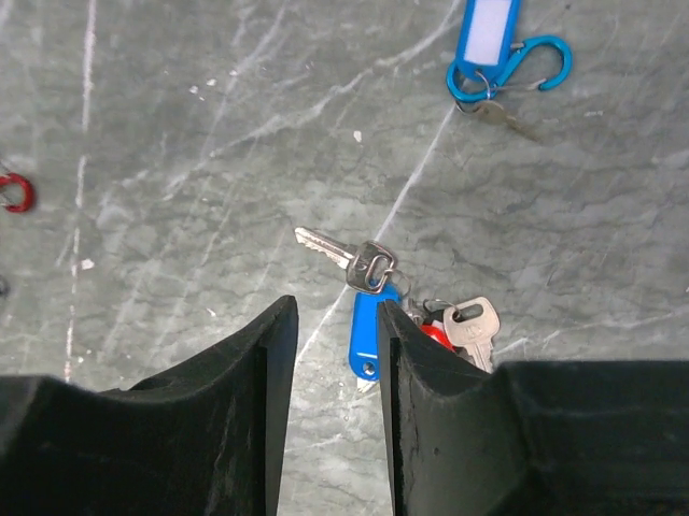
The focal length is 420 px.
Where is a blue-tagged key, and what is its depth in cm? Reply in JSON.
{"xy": [364, 321], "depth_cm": 20.7}
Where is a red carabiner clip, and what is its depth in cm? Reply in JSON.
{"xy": [13, 177], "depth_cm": 25.2}
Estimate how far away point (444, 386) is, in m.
0.069
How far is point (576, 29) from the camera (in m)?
0.179
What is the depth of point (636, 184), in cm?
17.9
